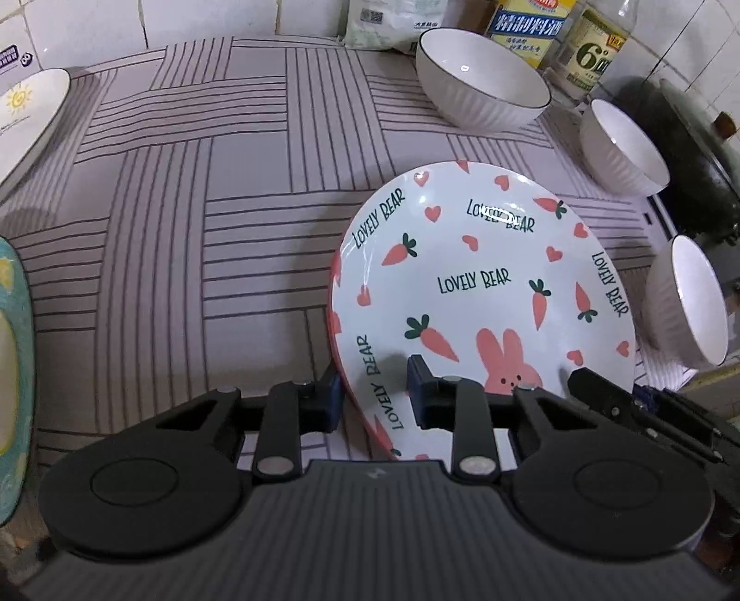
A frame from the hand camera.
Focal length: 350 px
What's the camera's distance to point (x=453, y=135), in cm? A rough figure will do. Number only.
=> 26
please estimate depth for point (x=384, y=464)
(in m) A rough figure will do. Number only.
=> 0.06
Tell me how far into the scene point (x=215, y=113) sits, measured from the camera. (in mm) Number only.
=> 219
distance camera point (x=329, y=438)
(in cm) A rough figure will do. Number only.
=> 15
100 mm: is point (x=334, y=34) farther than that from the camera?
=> yes
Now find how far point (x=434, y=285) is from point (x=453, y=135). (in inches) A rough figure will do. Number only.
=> 6
